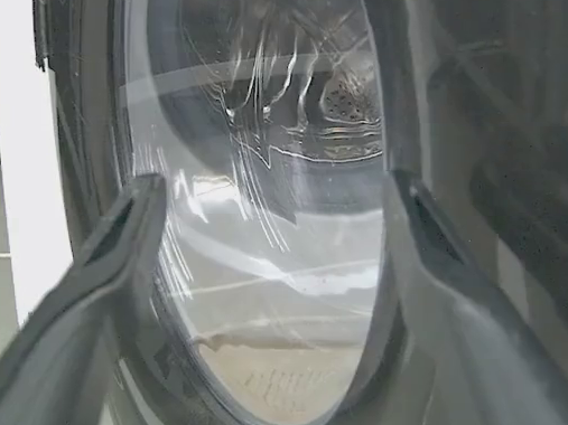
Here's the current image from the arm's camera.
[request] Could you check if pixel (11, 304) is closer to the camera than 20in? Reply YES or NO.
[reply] NO
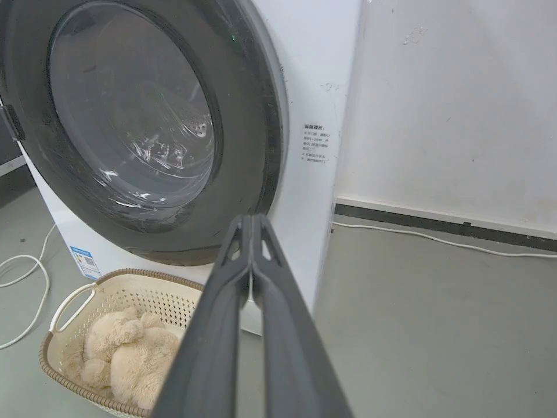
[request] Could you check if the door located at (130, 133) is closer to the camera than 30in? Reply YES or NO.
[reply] YES
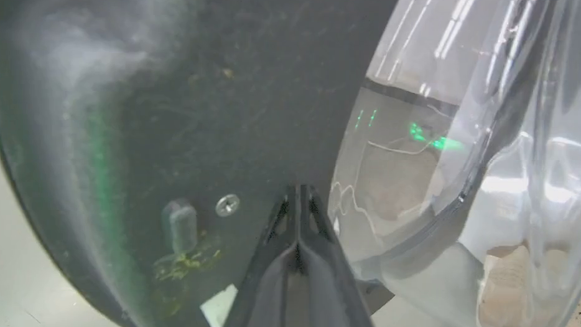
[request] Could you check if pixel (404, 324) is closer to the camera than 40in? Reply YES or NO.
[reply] YES
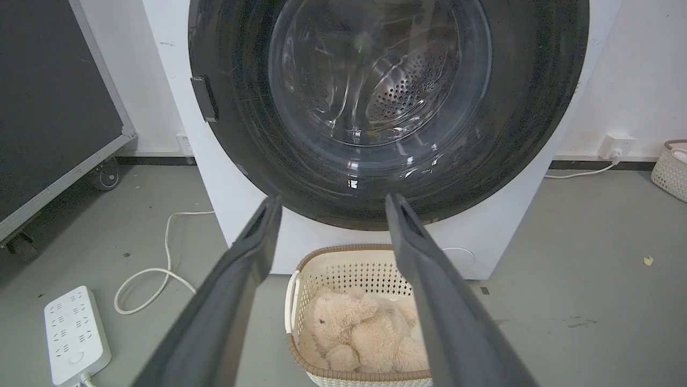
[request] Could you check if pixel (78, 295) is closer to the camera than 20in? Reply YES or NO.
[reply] NO
